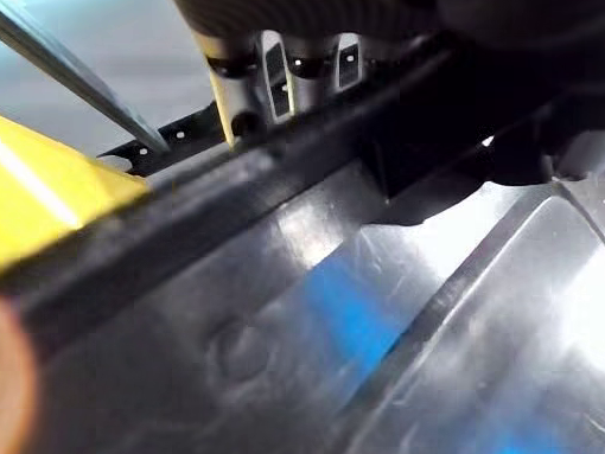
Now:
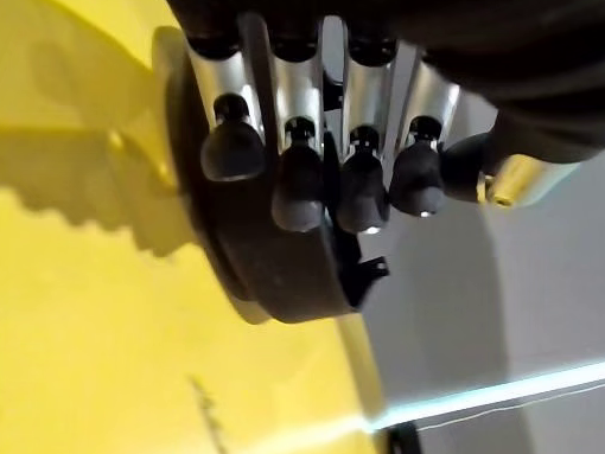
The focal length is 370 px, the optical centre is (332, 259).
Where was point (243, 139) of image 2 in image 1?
moved
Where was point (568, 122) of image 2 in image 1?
on the gripper
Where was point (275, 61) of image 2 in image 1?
on the gripper
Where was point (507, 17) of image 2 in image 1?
on the gripper
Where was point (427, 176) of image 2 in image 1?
moved
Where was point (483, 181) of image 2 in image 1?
on the gripper
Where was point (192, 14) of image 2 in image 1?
on the gripper
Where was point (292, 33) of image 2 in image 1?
on the gripper
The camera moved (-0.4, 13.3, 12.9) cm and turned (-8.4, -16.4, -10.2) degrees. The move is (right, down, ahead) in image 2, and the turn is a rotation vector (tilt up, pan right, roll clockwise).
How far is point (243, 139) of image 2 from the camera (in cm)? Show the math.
Same point in image 1: it moved, so can't triangulate
Estimated depth ≈ 9.8 cm
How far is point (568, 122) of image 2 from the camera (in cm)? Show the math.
Same point in image 1: it moves with the camera, so can't triangulate
Estimated depth ≈ 5.8 cm
